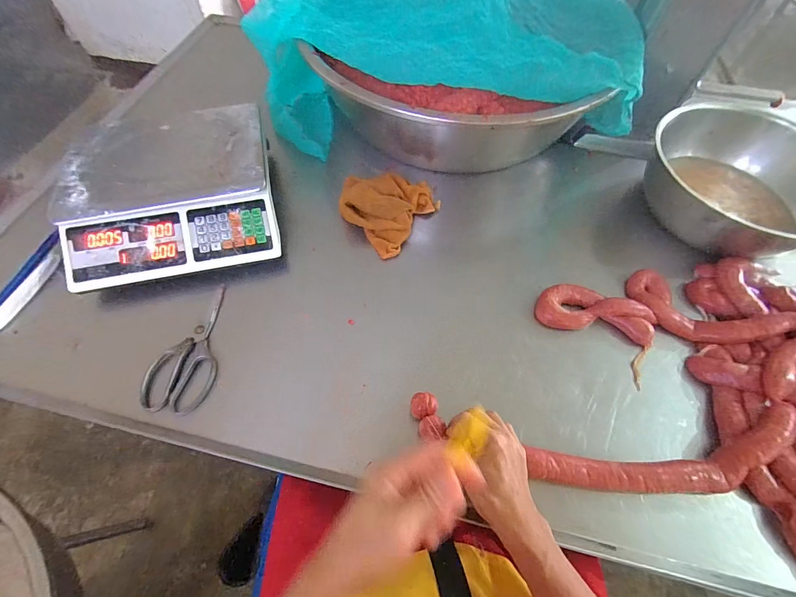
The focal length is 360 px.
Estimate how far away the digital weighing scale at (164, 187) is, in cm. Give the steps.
Opposite edges: (48, 215), (269, 177)
Actual span ≈ 39.7 cm
Apparent span = √((269 - 48)² + (215 - 177)²) = 224 px
Distance = focal length × actual span / apparent span = 360 × 39.7 / 224 = 63.8 cm
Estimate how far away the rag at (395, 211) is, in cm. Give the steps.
Opposite edges: (346, 178), (407, 239)
Actual span ≈ 16.4 cm
Apparent span = √((407 - 346)² + (239 - 178)²) = 86 px
Distance = focal length × actual span / apparent span = 360 × 16.4 / 86 = 68.7 cm
